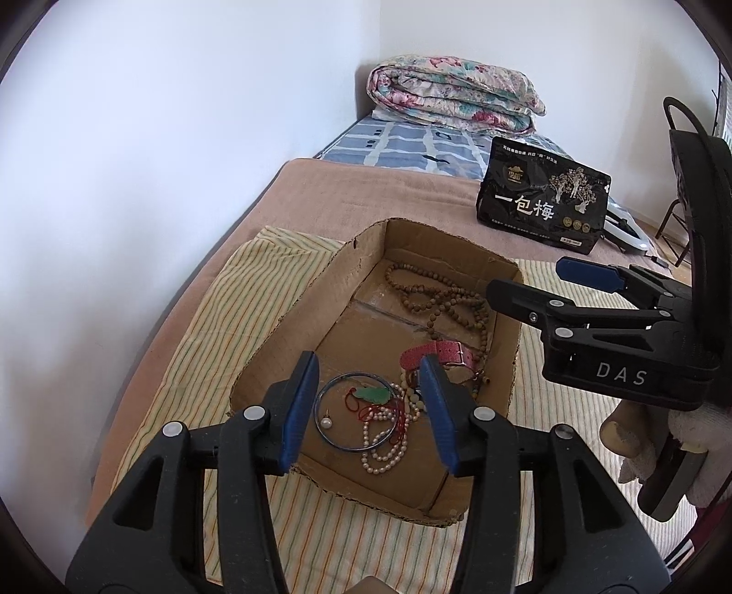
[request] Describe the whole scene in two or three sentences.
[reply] An open cardboard box holding beads, a pearl necklace, a red strap and a ring-shaped bangle sits on a striped cloth. Behind it are a black package with white Chinese characters and a folded floral quilt on blue patterned bedding, against white walls. Black grippers with blue pads are in the foreground, and another one is at the right.
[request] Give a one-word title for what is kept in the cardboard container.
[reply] Jewelry
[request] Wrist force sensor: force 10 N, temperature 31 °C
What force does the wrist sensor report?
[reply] 10 N
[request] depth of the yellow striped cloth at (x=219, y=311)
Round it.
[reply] roughly 11 inches
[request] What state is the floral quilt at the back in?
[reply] Folded up
